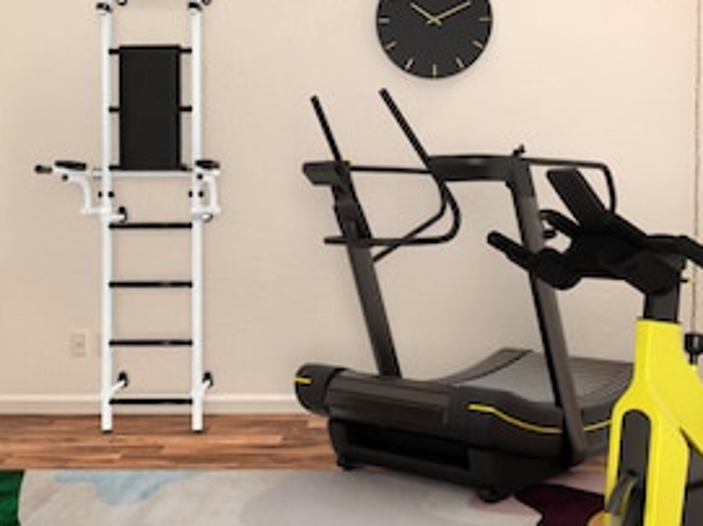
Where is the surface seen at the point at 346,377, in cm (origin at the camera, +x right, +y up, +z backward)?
(-2, -43, -325)

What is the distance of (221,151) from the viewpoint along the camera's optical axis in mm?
4101

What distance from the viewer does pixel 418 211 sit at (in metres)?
4.12

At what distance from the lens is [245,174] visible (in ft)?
13.5

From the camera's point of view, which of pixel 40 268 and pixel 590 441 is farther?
pixel 40 268

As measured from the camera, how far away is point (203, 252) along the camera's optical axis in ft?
13.6

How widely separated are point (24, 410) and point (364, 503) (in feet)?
6.73

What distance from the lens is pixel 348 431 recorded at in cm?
328

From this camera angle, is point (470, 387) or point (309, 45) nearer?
point (470, 387)

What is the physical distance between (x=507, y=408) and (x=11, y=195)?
266 centimetres

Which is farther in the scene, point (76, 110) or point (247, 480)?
point (76, 110)

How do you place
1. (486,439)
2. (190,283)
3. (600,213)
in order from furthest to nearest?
(190,283) > (486,439) > (600,213)

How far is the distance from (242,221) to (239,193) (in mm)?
142

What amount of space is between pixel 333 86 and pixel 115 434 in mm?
1915

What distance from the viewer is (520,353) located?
12.8ft

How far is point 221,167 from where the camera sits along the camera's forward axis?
4.11 m

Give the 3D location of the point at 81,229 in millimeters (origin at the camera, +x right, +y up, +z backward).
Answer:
(-1328, 175, -4133)

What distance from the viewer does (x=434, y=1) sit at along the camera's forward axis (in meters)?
4.01

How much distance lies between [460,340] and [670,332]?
8.00 feet

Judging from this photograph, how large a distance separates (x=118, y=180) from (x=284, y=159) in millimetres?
824

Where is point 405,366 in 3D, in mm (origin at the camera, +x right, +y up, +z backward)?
(267, -498, -4178)

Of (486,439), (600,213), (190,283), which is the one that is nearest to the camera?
(600,213)

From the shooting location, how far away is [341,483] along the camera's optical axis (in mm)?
3216
